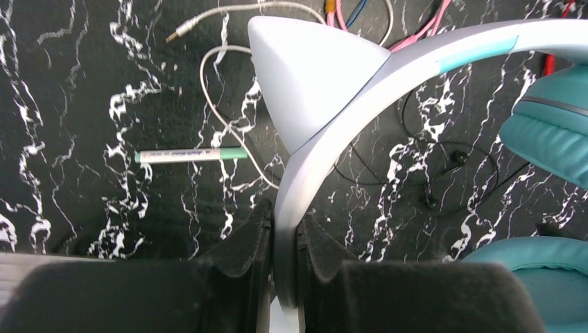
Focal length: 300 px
**Question:** please estimate depth for pixel [249, 149]
**Answer:** Roughly 34.7 centimetres.

**Question:** please estimate depth for pixel [30, 141]
**Answer:** Roughly 31.5 centimetres.

**Question:** please estimate depth for pixel [405, 244]
**Answer:** Roughly 43.6 centimetres.

**Question:** please estimate depth for pixel [382, 146]
**Answer:** Roughly 36.4 centimetres.

**Question:** please estimate depth for pixel [252, 87]
**Answer:** Roughly 31.7 centimetres.

**Question:** please estimate depth for pixel [141, 239]
**Answer:** Roughly 38.2 centimetres.

